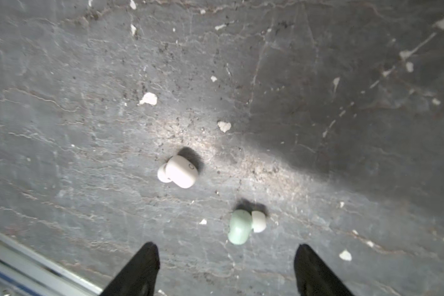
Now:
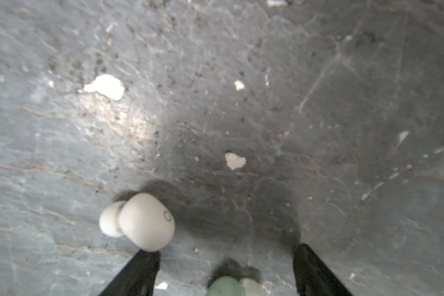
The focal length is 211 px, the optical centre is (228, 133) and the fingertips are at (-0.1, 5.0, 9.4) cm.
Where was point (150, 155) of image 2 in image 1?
[177, 132]
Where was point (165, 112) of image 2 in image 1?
[178, 105]
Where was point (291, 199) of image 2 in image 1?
[269, 146]
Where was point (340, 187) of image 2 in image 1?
[302, 130]
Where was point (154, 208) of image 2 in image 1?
[183, 163]
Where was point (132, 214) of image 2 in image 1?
[172, 168]
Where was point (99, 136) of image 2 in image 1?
[150, 127]
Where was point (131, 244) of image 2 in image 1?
[179, 193]
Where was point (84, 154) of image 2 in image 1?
[146, 139]
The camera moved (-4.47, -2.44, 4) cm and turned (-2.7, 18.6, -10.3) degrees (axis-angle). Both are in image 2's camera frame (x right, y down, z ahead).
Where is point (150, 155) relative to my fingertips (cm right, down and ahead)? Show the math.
Same point in image 1: (177, 132)
Lens distortion: small
Without the rotation = (177, 132) rotated by (2.7, -18.6, 10.3) degrees = (98, 104)
Shift in x = 98 - 150 = -52 px
Pixels from centre = 98 - 228 = -130 px
Depth = (focal length * move right - pixels from centre * move ahead) / shift = (211 * (-4.47) - (-130) * 4) / (-52) = (-943.17 - (-520)) / (-52) = -423.17 / (-52) = 8.1 cm
Right of the camera = (x - centre x) * depth / focal length = (150 - 228) * 8.1 / 211 = -3.0 cm
Down from the camera = (y - centre y) * depth / focal length = (155 - 133) * 8.1 / 211 = 0.8 cm
From the fingertips = (right, down, depth) - fingertips = (-3.0, 0.8, 8.1) - (-0.1, 5.0, 9.4) = (-2.9, -4.2, -1.3) cm
Between the fingers? no
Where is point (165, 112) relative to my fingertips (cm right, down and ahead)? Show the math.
Same point in image 1: (178, 105)
Lens distortion: small
Without the rotation = (178, 105) rotated by (2.7, -18.6, 10.3) degrees = (104, 73)
Shift in x = 104 - 165 = -61 px
Pixels from centre = 104 - 228 = -124 px
Depth = (focal length * move right - pixels from centre * move ahead) / shift = (211 * (-4.47) - (-124) * 4) / (-61) = (-943.17 - (-496)) / (-61) = -447.17 / (-61) = 7.3 cm
Right of the camera = (x - centre x) * depth / focal length = (165 - 228) * 7.3 / 211 = -2.2 cm
Down from the camera = (y - centre y) * depth / focal length = (112 - 133) * 7.3 / 211 = -0.7 cm
From the fingertips = (right, down, depth) - fingertips = (-2.2, -0.7, 7.3) - (-0.1, 5.0, 9.4) = (-2.1, -5.7, -2.1) cm
Between the fingers? no
